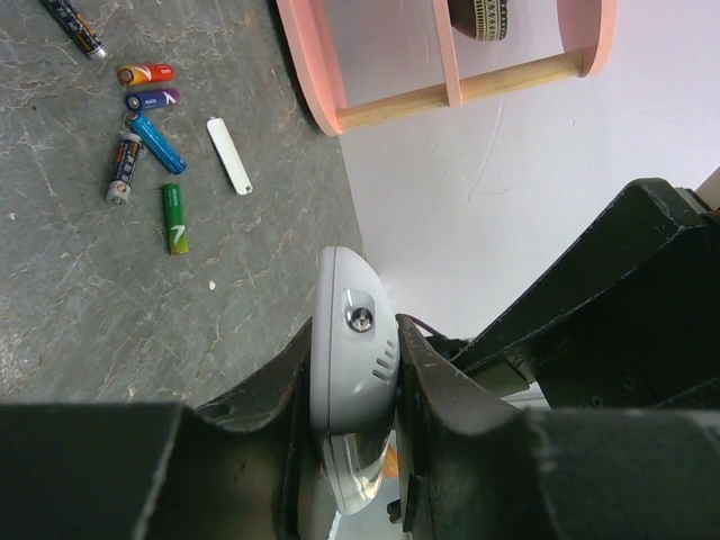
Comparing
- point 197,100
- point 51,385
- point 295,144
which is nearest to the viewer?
point 51,385

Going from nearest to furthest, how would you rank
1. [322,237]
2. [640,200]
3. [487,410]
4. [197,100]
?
[487,410] → [640,200] → [197,100] → [322,237]

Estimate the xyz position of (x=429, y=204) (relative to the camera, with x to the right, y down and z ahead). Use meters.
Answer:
(0.107, -0.115, 0.762)

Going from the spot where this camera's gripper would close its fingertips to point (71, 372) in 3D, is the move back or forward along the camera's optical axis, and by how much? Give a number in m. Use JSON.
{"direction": "forward", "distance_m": 0.040}

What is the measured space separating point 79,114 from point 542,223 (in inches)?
27.17

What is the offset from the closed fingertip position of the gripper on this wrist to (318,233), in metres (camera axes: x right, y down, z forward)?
(-0.056, -0.065, 0.391)

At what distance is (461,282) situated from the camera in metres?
0.807

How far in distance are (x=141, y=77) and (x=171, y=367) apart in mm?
167

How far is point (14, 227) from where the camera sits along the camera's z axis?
17.5 cm

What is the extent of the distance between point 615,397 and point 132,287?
0.227 metres

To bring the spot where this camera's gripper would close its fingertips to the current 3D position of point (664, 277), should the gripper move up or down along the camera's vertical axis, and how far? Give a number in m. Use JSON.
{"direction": "up", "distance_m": 0.018}

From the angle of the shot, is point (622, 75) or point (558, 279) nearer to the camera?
point (558, 279)

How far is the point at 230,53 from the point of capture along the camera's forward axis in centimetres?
38.5

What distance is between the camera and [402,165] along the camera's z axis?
2.441 ft

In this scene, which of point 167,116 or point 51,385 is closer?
point 51,385

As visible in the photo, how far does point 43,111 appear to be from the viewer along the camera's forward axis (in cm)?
19.6

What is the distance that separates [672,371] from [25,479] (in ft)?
0.485

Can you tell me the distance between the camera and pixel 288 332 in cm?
40.9

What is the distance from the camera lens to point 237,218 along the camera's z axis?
353mm

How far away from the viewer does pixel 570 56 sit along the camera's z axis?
53.4 centimetres

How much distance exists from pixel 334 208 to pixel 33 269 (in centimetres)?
46.2

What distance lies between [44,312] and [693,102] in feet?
2.703

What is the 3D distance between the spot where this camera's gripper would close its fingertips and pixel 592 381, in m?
0.085

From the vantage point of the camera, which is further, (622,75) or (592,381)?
(622,75)

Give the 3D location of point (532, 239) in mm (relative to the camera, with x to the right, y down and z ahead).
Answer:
(286, -55, 759)

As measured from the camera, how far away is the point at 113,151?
0.233 meters

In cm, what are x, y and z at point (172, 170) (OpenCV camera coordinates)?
(-12.1, -6.3, 27.4)
